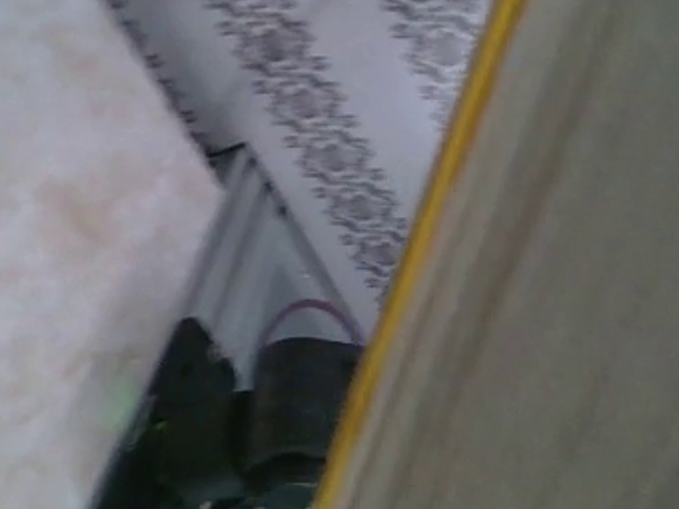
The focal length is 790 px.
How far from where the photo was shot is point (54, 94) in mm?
494

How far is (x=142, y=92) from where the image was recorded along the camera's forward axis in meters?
0.59

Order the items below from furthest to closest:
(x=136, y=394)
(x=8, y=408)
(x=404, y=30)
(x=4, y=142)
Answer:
(x=404, y=30) → (x=136, y=394) → (x=4, y=142) → (x=8, y=408)

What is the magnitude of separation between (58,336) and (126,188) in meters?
0.13

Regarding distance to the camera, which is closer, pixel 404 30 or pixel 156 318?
pixel 156 318

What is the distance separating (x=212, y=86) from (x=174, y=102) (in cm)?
4.1

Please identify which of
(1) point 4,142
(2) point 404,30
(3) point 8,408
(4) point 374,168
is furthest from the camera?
(4) point 374,168

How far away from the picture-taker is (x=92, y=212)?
49.9cm

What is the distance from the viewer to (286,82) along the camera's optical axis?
0.68 m

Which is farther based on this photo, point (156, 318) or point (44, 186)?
point (156, 318)

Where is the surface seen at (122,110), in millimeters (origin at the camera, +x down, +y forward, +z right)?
(-104, 558, -157)

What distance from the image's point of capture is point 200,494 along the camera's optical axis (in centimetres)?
46.2

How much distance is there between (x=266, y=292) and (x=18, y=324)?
11.36 inches

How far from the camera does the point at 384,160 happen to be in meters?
0.71

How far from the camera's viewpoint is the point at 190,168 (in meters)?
0.62

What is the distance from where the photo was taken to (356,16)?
63.0 centimetres

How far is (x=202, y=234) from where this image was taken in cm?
61.4

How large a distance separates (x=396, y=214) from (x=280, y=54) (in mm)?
189

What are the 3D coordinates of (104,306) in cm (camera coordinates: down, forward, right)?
(3.2, 48.6, -14.7)

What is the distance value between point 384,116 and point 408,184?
0.242 feet

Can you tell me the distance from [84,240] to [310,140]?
277mm

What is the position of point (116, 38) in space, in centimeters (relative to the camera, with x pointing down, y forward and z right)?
(-16.1, 57.3, -16.6)

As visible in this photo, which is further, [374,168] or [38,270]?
[374,168]
